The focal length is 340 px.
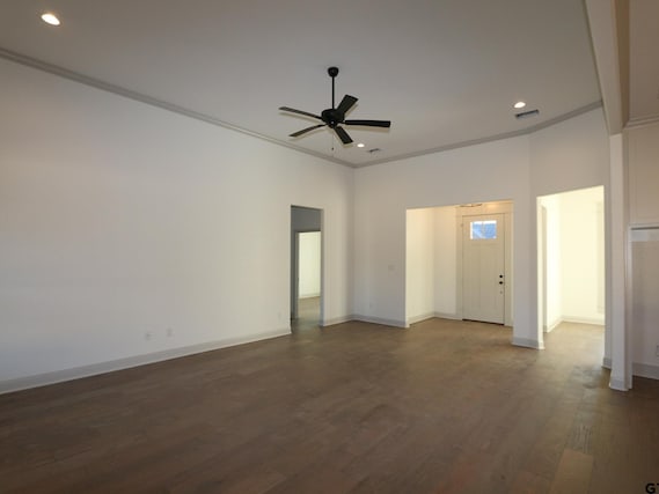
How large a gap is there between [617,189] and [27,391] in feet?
22.4

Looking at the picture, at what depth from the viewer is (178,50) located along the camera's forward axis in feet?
11.6

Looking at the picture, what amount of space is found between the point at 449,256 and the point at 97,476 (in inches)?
285

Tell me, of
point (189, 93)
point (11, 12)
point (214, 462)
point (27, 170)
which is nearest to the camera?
point (214, 462)

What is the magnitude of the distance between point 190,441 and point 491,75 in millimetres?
4756

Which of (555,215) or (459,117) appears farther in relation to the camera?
(555,215)

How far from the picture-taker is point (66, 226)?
4.01m

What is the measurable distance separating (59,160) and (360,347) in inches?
186

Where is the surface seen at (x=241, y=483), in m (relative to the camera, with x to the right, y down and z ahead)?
(-0.58, 1.56, 2.28)

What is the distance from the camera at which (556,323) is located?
7.05 meters

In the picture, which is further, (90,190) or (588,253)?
(588,253)

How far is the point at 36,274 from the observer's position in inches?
150

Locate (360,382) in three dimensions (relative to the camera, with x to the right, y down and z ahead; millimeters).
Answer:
(371, 1600, 4059)

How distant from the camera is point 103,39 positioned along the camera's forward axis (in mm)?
3405

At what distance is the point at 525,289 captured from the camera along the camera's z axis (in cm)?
556

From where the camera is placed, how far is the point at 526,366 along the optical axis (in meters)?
4.62

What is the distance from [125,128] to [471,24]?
13.7 feet

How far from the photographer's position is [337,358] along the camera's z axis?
500cm

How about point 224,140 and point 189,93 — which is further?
point 224,140

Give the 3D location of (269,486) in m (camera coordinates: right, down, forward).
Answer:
(-0.39, 1.56, 2.24)

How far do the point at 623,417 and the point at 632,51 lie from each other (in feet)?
10.4

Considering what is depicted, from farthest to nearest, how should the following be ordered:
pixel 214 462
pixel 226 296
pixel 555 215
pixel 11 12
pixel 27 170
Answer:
pixel 555 215
pixel 226 296
pixel 27 170
pixel 11 12
pixel 214 462

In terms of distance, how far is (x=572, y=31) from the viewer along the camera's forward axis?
3.08 m
